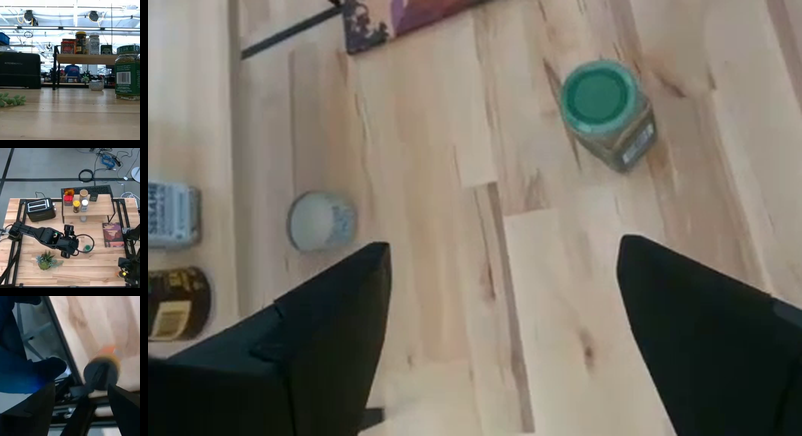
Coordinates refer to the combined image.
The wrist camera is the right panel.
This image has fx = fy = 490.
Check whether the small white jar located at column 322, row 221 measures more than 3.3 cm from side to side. yes
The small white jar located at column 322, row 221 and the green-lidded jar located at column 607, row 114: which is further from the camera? small white jar
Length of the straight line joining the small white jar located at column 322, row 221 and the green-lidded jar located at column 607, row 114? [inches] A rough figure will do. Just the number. 11
